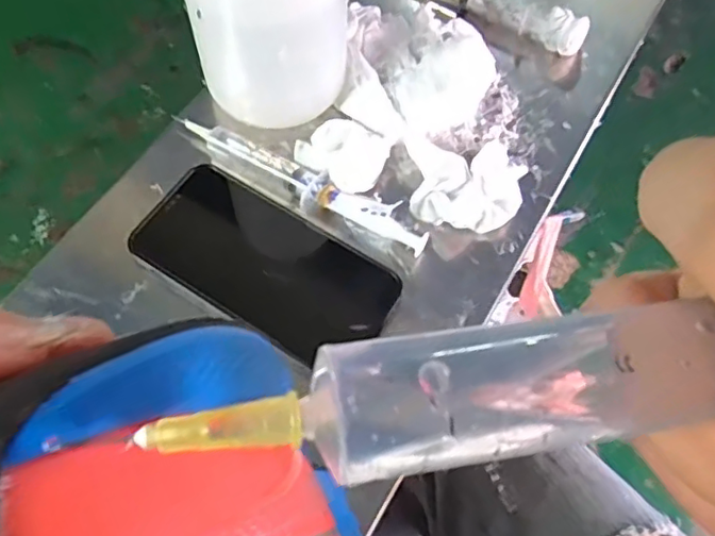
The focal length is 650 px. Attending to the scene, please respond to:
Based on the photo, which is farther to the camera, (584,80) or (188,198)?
(584,80)

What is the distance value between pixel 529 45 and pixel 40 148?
1.145ft

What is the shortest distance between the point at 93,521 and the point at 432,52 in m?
0.38

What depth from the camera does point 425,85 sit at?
1.298 feet

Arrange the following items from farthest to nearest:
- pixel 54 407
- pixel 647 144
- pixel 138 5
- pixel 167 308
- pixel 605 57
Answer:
1. pixel 647 144
2. pixel 138 5
3. pixel 605 57
4. pixel 167 308
5. pixel 54 407

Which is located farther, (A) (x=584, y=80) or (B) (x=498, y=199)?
(A) (x=584, y=80)

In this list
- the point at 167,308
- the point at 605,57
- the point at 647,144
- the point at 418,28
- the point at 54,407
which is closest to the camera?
the point at 54,407

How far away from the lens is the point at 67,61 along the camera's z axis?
1.577ft

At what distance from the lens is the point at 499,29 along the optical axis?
46.3 centimetres

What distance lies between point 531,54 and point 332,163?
0.18 metres

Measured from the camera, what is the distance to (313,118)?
0.42 m

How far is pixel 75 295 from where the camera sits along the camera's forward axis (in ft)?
1.20

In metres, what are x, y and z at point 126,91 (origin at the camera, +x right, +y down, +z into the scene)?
(-0.169, -0.128, 0.472)

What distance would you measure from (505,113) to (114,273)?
26.5cm

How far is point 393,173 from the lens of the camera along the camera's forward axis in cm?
40.8

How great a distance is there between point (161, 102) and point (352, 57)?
0.15 meters

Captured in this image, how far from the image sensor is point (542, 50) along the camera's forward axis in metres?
0.46

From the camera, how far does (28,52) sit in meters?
0.48

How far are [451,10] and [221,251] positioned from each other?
25.5 cm

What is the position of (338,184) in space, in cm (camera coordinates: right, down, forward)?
(-1.1, -5.0, 39.1)

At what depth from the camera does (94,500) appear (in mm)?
78

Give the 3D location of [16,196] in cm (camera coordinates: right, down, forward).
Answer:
(-22.3, -4.7, 42.3)

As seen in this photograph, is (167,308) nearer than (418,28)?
Yes
